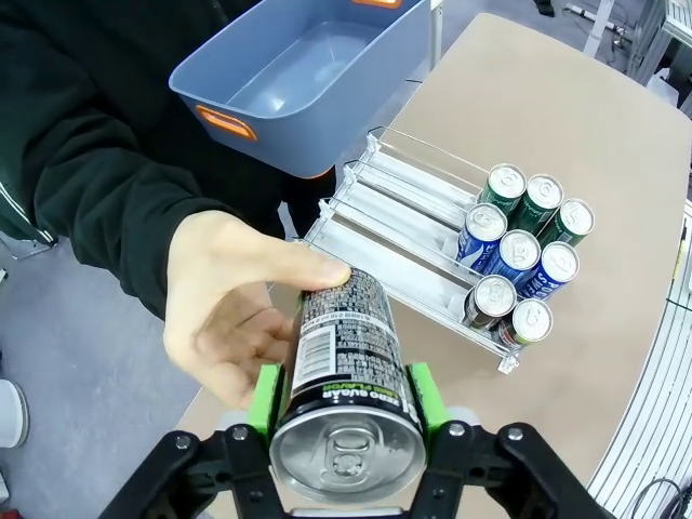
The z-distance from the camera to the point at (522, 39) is 74.1 cm.
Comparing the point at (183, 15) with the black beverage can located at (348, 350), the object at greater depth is the point at (183, 15).
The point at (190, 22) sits 39.4 cm from the camera.
